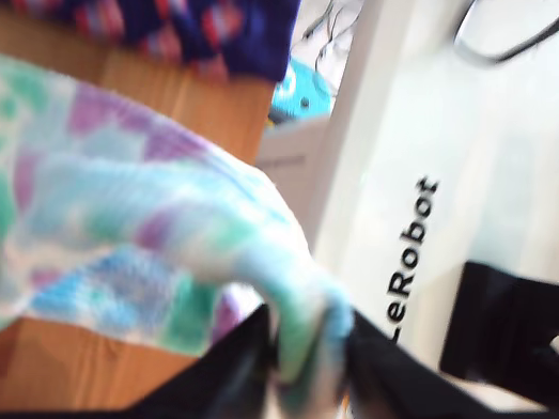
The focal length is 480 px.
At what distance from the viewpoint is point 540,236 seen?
0.388 metres

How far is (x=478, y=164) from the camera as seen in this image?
0.340 meters

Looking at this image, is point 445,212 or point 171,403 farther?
point 445,212

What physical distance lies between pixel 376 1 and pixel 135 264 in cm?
21.8

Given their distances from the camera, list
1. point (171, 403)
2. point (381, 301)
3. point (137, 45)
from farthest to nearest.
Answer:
point (381, 301)
point (137, 45)
point (171, 403)

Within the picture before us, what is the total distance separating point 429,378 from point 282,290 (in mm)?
37

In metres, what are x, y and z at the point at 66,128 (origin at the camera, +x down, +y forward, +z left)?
(-0.029, 0.175, 0.076)

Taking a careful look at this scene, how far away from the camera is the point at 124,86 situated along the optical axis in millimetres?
222

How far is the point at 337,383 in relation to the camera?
0.108 m

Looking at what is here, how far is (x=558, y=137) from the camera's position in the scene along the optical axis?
0.395 metres

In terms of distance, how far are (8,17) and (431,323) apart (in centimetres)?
28.9

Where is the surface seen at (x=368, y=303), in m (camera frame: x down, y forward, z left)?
(0.056, 0.290, -0.053)

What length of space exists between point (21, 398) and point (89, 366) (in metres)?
0.028

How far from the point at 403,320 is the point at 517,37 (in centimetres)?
22.6

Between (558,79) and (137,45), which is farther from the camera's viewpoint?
(558,79)

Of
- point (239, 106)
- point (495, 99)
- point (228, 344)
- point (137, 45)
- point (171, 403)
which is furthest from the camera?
point (495, 99)

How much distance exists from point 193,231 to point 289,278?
0.035m

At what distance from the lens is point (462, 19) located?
0.324 m

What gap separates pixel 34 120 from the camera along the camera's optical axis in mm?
175

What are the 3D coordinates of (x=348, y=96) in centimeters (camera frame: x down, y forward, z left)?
(-6.9, 29.4, -4.2)

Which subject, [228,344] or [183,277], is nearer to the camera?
[228,344]

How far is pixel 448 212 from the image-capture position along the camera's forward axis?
0.325 metres

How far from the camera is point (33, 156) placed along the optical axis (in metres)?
0.168
